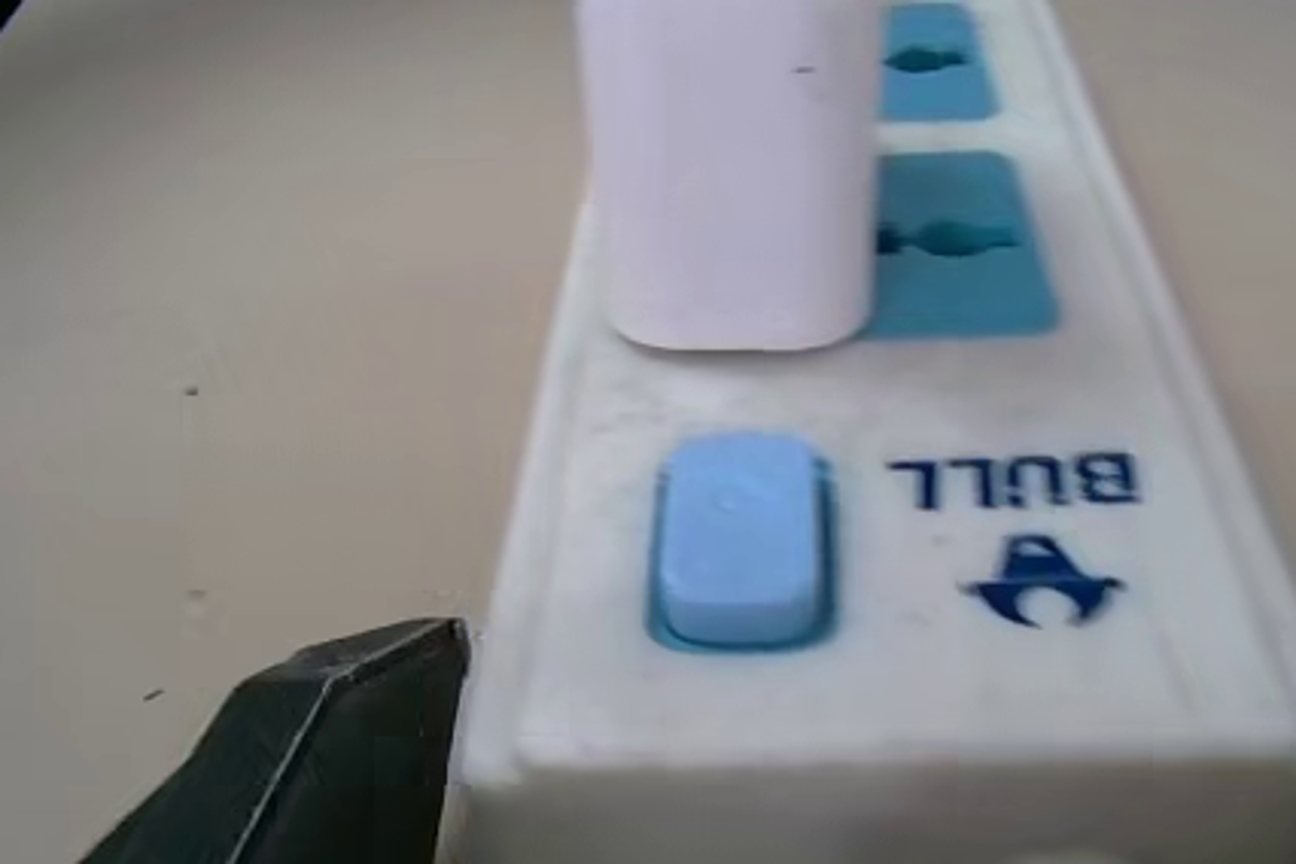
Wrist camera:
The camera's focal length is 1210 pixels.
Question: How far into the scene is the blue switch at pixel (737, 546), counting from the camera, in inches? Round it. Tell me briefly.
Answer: Looks like 3 inches.

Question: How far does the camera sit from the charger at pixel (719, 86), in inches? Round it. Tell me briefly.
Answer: Estimated at 4 inches.

